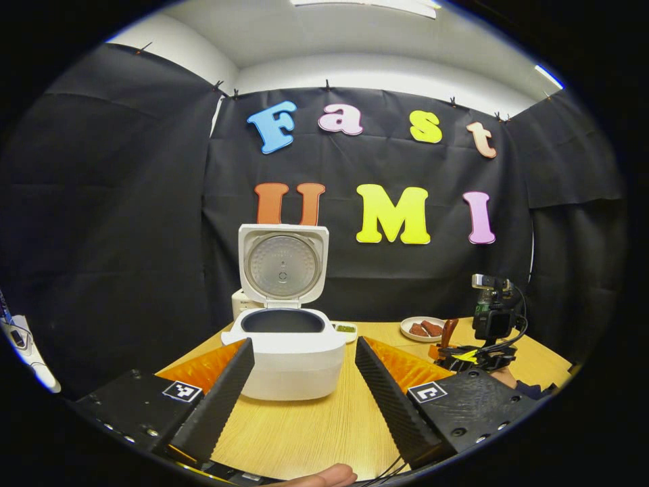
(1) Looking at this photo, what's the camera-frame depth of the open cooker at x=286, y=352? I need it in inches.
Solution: The depth is 11.0 in.
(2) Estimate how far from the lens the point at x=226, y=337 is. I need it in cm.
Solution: Around 27.6 cm.
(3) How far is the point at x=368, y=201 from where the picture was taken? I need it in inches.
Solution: Close to 35.1 in.
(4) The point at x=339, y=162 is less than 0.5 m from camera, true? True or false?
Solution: False.
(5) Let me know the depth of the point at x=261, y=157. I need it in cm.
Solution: About 91.5 cm from the camera.
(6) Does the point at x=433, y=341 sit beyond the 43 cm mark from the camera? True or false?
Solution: True.
